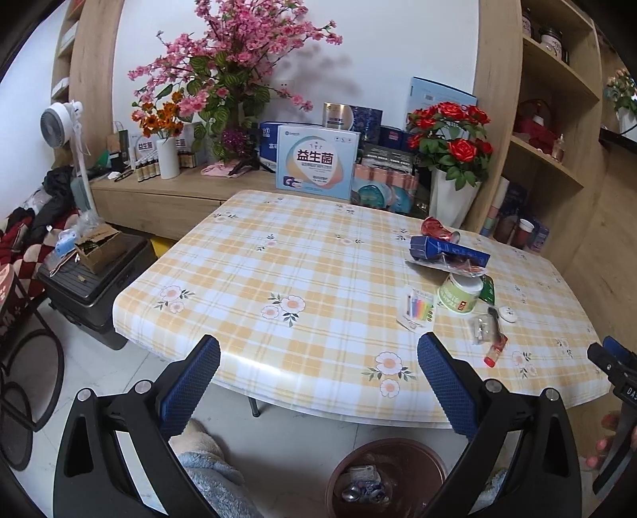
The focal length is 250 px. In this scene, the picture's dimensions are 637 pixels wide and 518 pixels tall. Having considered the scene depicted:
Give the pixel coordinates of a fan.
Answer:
(60, 124)

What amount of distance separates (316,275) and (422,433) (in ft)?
2.182

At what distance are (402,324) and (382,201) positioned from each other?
467mm

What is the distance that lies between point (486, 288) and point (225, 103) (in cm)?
109.8

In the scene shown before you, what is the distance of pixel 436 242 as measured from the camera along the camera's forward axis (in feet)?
1.358

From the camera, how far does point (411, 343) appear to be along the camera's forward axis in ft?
1.117

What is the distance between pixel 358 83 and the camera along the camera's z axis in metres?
0.805

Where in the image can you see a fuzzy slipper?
[215,470]

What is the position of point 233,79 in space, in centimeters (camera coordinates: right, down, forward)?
(-31.6, -70.6, 69.8)

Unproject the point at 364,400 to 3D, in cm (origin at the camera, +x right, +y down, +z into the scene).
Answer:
(6.0, 17.1, 27.1)

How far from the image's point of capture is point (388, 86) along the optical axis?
783 millimetres

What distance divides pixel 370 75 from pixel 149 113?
983 mm

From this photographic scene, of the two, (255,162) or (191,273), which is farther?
(255,162)

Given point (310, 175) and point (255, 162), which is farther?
point (255, 162)

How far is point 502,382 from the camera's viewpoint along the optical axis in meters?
0.274

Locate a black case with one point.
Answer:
(96, 283)

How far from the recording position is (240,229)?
21.88 inches

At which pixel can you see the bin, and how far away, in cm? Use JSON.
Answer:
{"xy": [339, 474], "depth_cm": 33.8}

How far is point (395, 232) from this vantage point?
0.616 meters

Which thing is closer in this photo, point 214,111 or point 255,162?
point 214,111

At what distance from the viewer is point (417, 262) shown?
1.526 ft
